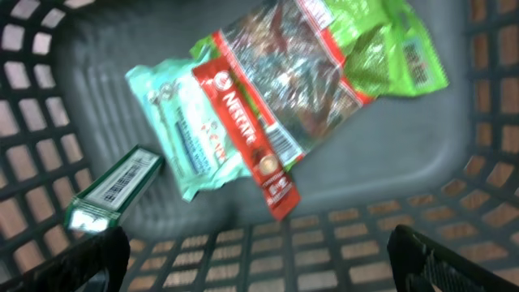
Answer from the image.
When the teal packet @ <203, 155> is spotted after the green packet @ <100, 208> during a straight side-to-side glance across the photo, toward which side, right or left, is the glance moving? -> right
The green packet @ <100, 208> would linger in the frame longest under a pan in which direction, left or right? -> left
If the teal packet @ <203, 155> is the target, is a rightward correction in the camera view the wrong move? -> yes
